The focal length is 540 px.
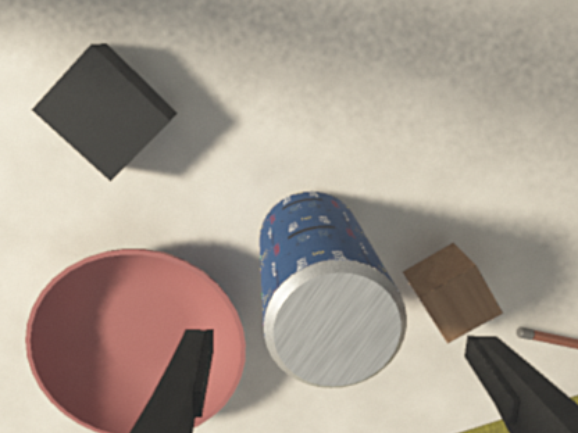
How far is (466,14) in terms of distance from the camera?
32.5 cm

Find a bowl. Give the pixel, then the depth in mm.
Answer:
[127, 335], 371 mm

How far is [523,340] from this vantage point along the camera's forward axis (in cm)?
39.9

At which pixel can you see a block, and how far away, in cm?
(104, 110), 29.4 cm

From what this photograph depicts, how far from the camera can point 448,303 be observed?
1.117 feet

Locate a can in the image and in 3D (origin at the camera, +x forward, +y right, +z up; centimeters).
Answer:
[325, 294], at (24.1, 1.6, -3.5)

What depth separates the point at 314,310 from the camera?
0.796ft

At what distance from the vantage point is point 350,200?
35.6 cm

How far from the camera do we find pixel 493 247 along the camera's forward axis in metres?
0.374

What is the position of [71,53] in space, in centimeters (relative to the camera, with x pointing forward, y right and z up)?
(31.5, -12.9, 9.7)

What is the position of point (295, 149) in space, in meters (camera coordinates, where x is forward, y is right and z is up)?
(0.343, 0.004, 0.043)

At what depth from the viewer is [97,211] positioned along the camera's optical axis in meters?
0.346

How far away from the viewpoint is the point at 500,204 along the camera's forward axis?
365 millimetres

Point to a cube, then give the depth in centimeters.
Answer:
(453, 292), 33.8 centimeters
